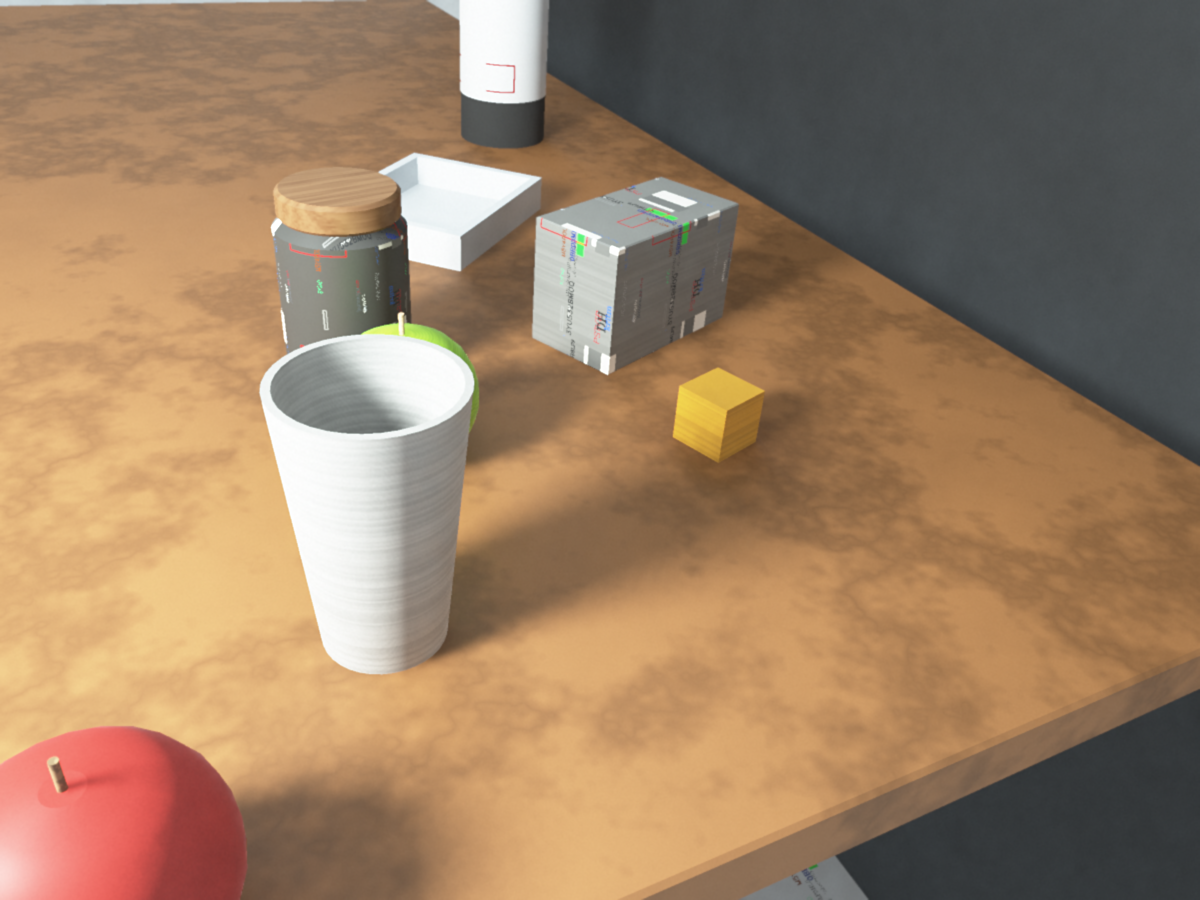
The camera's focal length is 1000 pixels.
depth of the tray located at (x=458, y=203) I'd say 0.767 m.
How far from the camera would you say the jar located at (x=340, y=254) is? I'd say 0.483 m.
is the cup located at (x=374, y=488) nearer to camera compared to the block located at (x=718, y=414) yes
